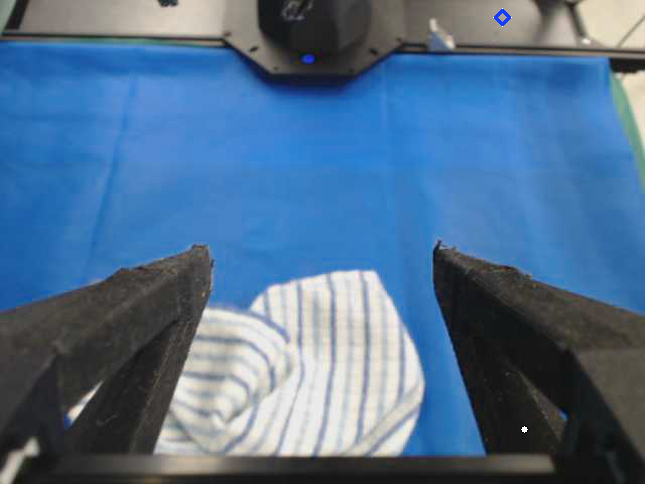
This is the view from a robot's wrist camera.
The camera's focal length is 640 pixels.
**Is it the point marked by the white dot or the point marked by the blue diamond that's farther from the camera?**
point marked by the blue diamond

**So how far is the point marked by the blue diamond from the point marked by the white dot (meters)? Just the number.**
0.699

